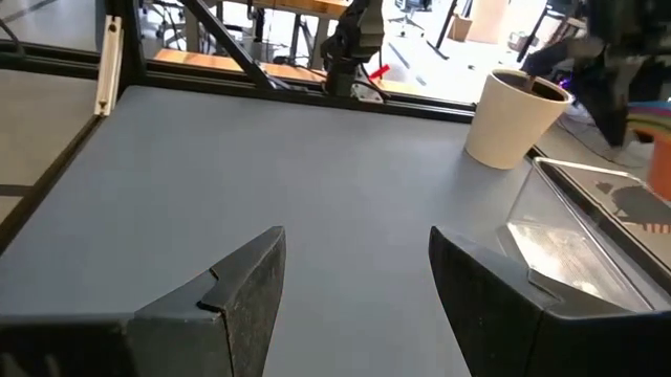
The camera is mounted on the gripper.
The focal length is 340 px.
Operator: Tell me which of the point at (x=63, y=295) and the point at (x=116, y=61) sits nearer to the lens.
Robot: the point at (x=63, y=295)
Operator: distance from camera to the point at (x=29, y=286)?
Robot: 0.291 metres
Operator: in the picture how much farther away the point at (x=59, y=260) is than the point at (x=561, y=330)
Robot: 0.262 metres
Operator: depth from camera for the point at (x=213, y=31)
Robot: 0.569 metres
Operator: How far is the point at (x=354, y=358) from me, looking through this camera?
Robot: 0.283 metres
